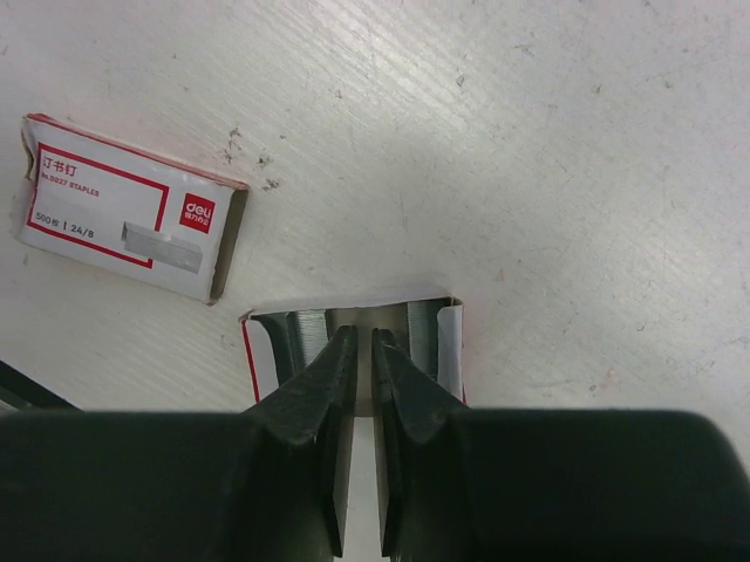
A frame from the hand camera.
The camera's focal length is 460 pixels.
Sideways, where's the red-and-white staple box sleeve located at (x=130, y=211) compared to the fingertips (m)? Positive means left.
0.070

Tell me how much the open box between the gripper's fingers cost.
Can't tell from the photo.

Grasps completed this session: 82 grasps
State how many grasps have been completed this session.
82 grasps have been completed this session.

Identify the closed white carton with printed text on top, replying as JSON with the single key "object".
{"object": "box of staples"}

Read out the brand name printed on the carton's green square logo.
The square is red; it reads "deli".

